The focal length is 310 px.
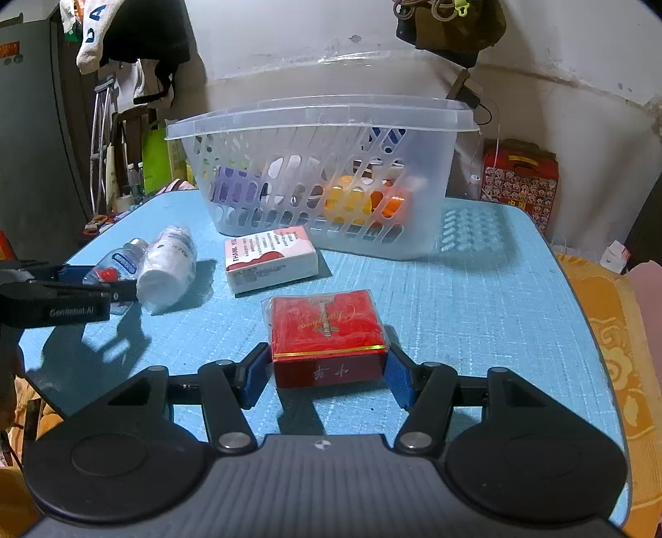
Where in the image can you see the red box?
(327, 339)

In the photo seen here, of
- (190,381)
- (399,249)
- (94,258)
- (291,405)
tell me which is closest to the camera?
(190,381)

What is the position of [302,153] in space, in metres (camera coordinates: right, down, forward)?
(-0.020, -0.095, 0.224)

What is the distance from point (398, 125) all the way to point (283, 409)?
182mm

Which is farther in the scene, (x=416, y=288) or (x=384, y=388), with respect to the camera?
(x=416, y=288)

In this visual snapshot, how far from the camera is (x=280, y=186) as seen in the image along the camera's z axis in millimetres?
254

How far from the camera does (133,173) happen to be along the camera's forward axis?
4.006 ft

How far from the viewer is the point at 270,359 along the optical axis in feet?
0.428

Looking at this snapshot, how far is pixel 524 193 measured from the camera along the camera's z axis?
2.682 feet

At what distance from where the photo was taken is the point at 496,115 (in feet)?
2.484

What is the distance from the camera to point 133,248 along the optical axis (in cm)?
22.8

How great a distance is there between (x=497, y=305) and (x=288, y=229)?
18.0 centimetres

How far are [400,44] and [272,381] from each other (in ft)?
3.282

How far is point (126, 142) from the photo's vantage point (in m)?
1.225

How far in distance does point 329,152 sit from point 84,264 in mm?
338

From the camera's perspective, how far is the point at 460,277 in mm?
235

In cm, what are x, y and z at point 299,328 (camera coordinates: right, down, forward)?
(-1.3, 2.4, 14.5)

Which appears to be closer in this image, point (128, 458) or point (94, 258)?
point (128, 458)
